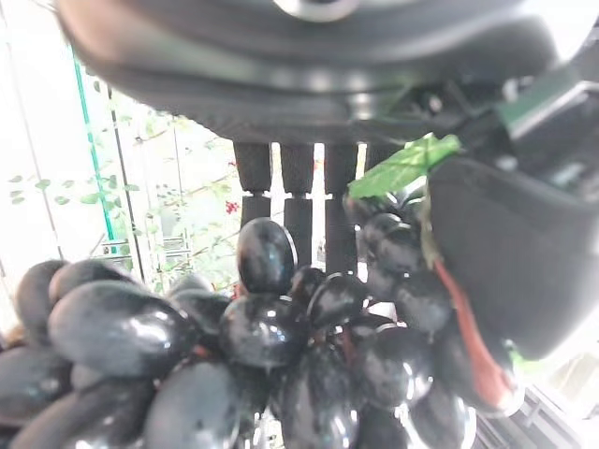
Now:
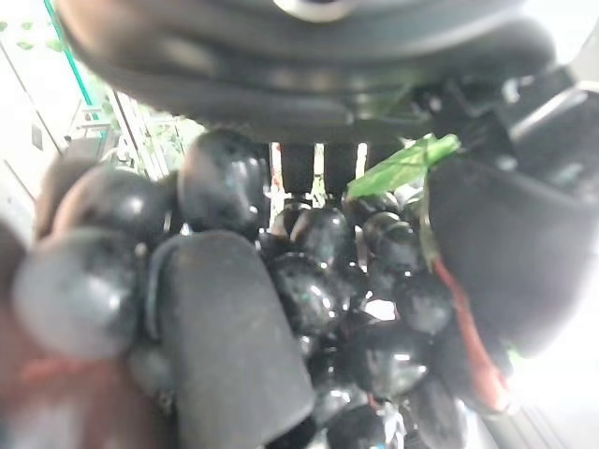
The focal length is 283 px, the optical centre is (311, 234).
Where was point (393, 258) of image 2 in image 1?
moved
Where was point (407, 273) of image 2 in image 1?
moved
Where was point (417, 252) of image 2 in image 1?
moved
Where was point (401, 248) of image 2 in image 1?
moved
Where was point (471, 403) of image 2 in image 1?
on the gripper
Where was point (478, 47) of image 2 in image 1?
on the gripper
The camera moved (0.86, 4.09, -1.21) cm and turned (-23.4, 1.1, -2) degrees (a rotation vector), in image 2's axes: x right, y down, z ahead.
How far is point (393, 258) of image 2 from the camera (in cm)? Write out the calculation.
Same point in image 1: it moved, so can't triangulate
Depth by eye ≈ 8.5 cm
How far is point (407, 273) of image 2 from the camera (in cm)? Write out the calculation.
Same point in image 1: it moved, so can't triangulate
Depth by eye ≈ 8.3 cm
